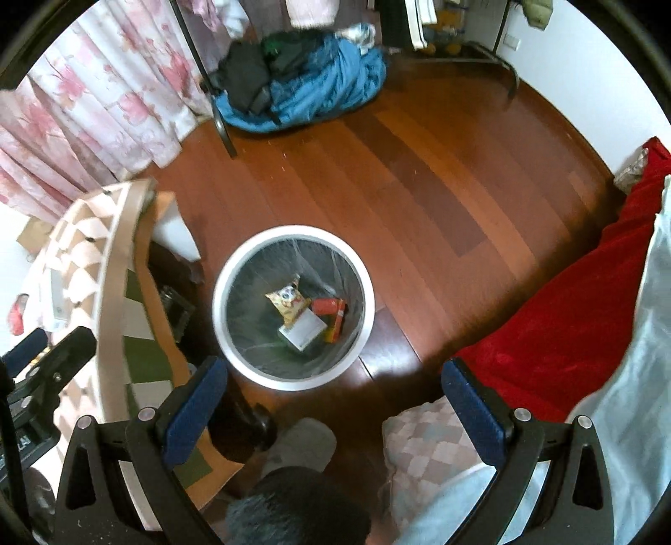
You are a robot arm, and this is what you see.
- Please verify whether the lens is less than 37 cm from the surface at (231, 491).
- no
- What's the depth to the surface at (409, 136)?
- approx. 76.8 cm
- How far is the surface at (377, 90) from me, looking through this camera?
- approx. 74.3 cm
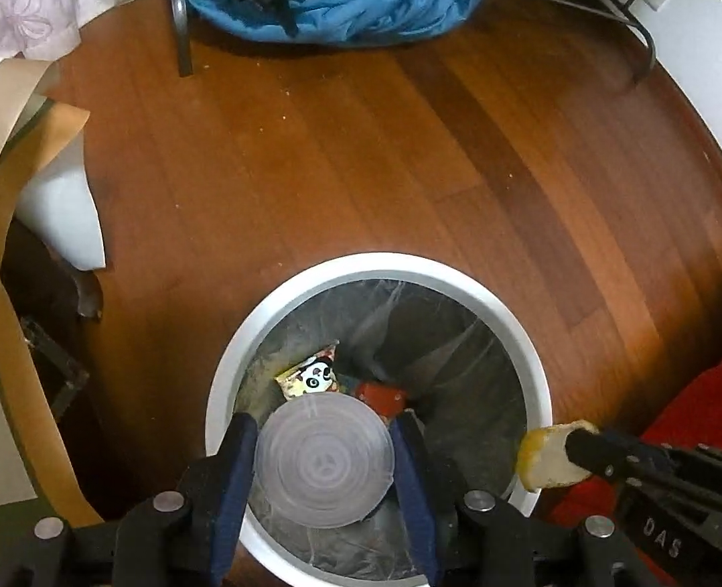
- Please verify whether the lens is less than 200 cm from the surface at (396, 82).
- yes
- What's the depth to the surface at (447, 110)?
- approx. 73.6 cm
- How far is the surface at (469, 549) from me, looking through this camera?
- approx. 6.7 cm
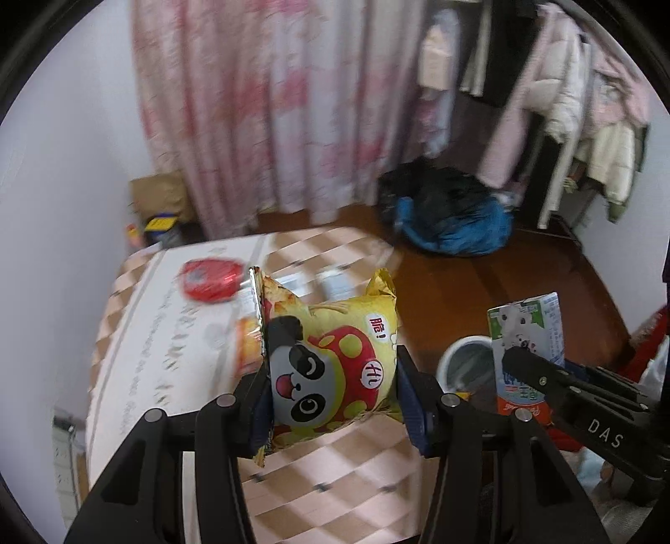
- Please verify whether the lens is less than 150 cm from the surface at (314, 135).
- yes
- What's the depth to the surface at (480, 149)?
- approx. 113.0 cm
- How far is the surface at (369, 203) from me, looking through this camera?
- approx. 136.2 cm
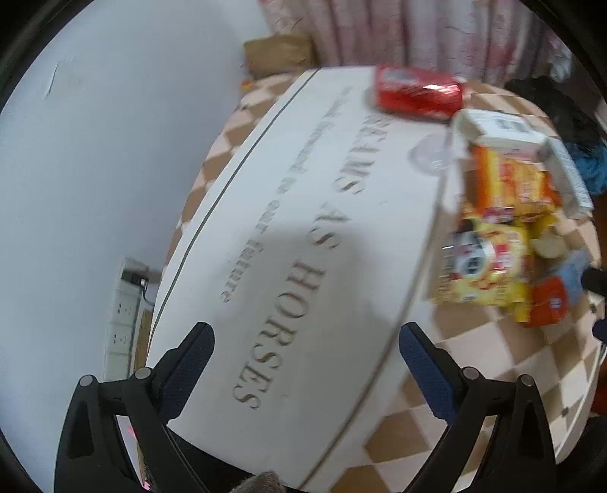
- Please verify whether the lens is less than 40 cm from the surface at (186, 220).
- yes
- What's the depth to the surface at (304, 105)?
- approx. 28.6 cm
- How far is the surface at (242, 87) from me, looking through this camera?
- approx. 76.3 cm
